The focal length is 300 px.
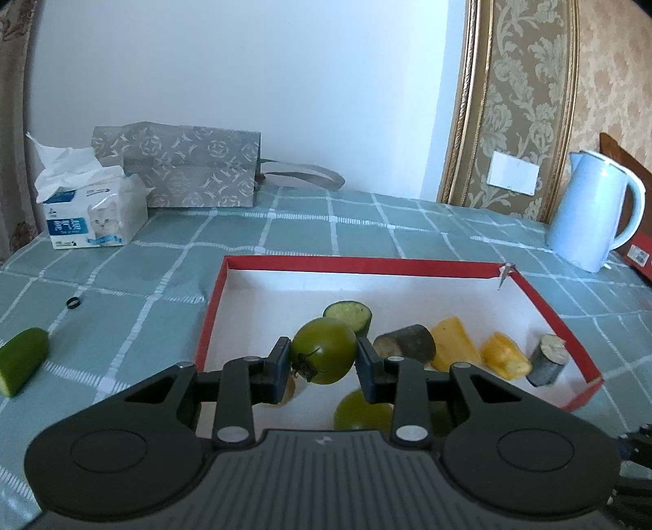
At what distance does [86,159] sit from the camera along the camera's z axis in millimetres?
277

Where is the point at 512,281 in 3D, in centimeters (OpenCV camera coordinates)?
(22.4, 1.2, 31.2)

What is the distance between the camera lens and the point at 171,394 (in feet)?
0.236

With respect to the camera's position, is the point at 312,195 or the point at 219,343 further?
the point at 312,195

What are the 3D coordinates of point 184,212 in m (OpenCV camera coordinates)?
(-0.214, -0.091, 0.432)

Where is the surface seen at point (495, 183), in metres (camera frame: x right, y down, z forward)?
(0.451, -0.230, 0.685)

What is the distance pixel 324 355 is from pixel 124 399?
8.6 centimetres

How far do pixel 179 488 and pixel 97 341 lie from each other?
227mm

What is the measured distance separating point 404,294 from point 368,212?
241 mm

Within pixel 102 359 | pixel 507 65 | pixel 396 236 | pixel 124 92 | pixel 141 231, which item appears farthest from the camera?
pixel 124 92

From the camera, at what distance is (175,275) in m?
0.291

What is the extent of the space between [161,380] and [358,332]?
0.141 meters

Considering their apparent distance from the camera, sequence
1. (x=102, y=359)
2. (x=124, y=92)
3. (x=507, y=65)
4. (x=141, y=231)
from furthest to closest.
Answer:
(x=124, y=92), (x=507, y=65), (x=141, y=231), (x=102, y=359)

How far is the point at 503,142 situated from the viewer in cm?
63.1

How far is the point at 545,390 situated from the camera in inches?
7.86

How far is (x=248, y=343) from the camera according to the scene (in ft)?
0.736

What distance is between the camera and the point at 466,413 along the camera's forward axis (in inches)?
2.64

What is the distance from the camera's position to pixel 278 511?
1.53 inches

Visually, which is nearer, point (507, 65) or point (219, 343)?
point (219, 343)

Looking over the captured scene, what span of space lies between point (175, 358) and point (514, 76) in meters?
0.879

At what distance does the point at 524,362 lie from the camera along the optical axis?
0.675 ft

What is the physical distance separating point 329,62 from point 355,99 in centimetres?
11.2

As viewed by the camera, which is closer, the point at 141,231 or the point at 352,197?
the point at 141,231
